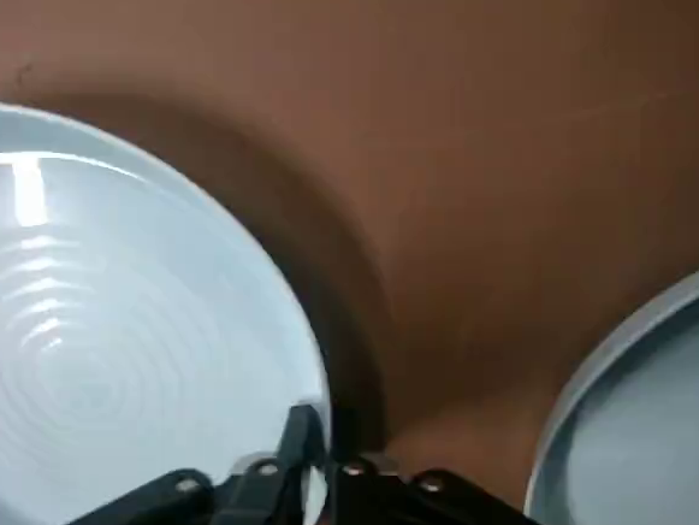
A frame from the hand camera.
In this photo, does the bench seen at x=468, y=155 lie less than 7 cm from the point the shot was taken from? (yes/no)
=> No
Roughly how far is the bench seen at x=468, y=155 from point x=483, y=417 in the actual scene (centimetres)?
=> 8.8 cm
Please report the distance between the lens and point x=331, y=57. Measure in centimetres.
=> 12.8 cm
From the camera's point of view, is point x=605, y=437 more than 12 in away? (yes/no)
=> No
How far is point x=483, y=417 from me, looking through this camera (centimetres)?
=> 15.9 cm
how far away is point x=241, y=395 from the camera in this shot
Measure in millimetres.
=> 159 mm
